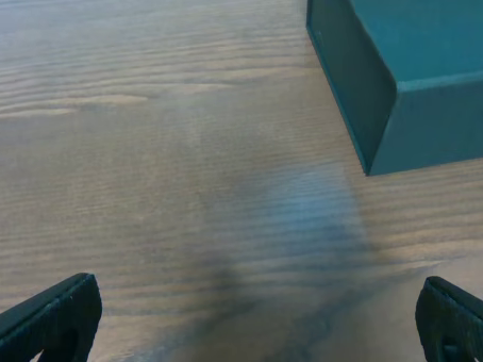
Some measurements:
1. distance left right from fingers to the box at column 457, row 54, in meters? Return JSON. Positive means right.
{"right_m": 0.109}
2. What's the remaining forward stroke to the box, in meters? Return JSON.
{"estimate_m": 0.122}
